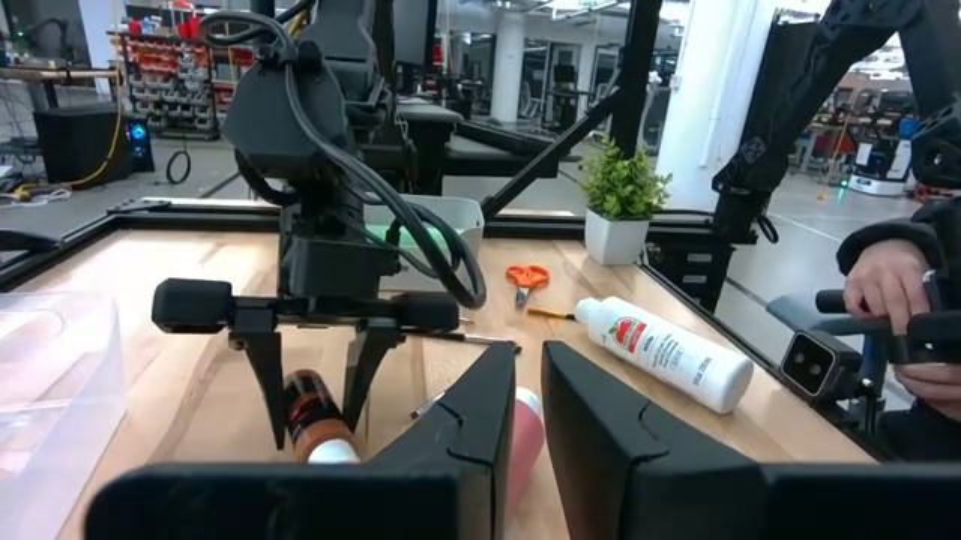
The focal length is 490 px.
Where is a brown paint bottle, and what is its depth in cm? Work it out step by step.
Pixel: (322, 437)
Edge pixels: (289, 429), (340, 412)
Size in the image = √((340 - 289)² + (429 - 412)²) = 54 px
True size ≈ 3.0 cm
Distance = focal length × true size / size in the image = 490 × 3.0 / 54 = 27.2 cm
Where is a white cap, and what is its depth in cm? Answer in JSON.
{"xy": [589, 305], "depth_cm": 45.8}
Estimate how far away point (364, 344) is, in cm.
29.2
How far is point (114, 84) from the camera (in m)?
3.766
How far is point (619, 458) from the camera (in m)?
0.063
